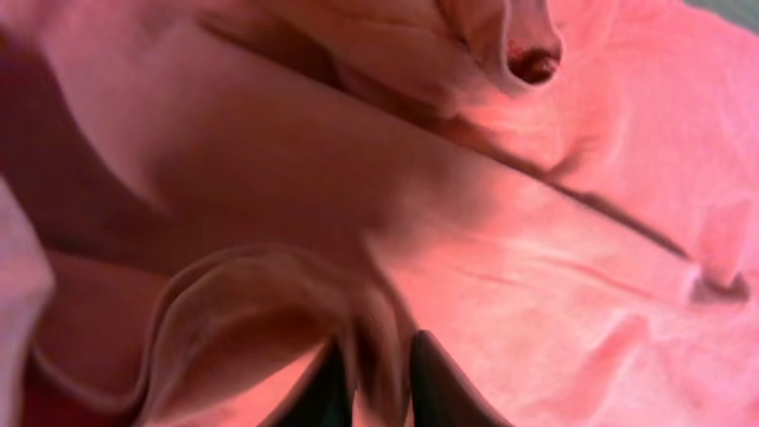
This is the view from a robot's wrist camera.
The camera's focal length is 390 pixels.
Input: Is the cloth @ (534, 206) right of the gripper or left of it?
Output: right
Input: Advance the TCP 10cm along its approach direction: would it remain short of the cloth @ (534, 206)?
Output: No
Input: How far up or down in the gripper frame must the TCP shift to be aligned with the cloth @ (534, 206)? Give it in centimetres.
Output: up: 1.3
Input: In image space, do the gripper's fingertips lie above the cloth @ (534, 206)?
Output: No
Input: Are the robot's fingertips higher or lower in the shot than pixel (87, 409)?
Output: Higher
